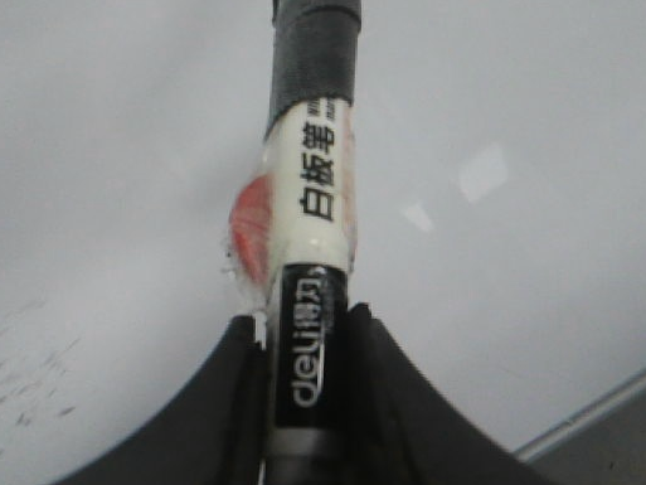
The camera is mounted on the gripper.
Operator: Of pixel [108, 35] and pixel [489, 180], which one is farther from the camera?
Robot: pixel [489, 180]
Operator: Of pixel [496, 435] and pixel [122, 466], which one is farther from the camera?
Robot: pixel [496, 435]
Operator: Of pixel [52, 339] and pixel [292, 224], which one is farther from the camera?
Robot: pixel [52, 339]
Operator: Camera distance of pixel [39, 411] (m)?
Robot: approximately 0.290 meters
